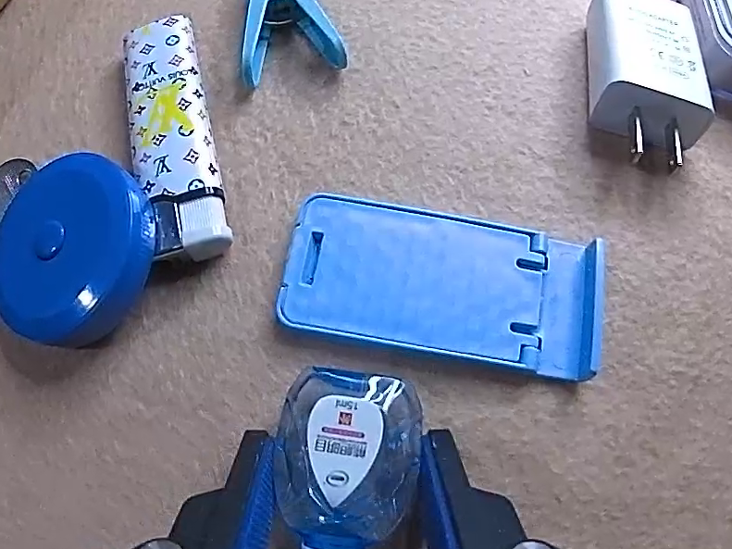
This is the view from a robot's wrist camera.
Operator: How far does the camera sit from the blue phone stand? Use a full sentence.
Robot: The distance between the lens and the blue phone stand is 135 millimeters.
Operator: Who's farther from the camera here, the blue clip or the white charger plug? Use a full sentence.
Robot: Of the pair the blue clip and the white charger plug, the one farther out is the blue clip.
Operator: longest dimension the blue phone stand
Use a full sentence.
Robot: At full length, the blue phone stand measures close to 79 millimeters.
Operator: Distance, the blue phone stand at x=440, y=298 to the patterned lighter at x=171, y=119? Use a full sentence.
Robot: The patterned lighter lies at a distance from the blue phone stand of about 85 millimeters.
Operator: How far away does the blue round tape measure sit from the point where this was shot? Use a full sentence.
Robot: The blue round tape measure lies at roughly 125 millimeters from the camera.
